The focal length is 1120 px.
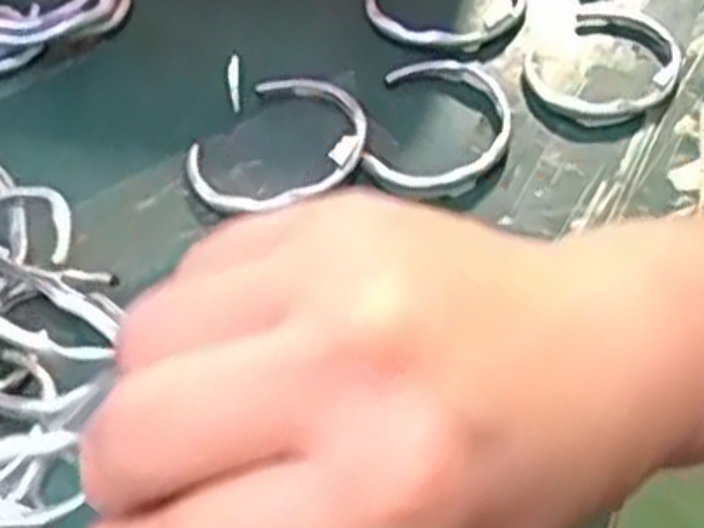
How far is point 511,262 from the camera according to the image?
21.4cm

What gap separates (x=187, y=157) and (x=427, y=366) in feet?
0.781

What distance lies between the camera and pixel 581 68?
0.434 metres

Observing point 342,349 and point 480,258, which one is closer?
point 342,349

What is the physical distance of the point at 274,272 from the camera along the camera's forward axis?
0.656 feet

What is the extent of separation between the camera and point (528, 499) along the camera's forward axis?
0.633ft

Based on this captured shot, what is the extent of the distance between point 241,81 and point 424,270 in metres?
0.247

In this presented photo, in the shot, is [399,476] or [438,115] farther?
[438,115]

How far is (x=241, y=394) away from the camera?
7.39 inches

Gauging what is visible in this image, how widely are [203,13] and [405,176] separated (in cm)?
12.0

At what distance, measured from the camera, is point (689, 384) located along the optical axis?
21.9 cm

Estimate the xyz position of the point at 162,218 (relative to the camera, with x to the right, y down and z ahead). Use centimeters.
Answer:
(-6.3, -1.5, 39.1)

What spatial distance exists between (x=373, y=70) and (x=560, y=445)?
258mm

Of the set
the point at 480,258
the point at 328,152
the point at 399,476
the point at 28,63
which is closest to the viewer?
the point at 399,476

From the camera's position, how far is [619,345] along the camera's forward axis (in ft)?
0.692

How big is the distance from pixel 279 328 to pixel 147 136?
0.781 feet

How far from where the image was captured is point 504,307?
0.655 ft

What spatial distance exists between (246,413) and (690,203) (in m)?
0.256

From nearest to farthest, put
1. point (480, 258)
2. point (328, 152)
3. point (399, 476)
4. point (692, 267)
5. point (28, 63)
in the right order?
point (399, 476) → point (480, 258) → point (692, 267) → point (328, 152) → point (28, 63)

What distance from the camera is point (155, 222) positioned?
390 millimetres

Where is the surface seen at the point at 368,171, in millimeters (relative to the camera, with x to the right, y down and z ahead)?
(6, -33, 398)

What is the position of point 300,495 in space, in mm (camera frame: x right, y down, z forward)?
(-8, 37, 182)
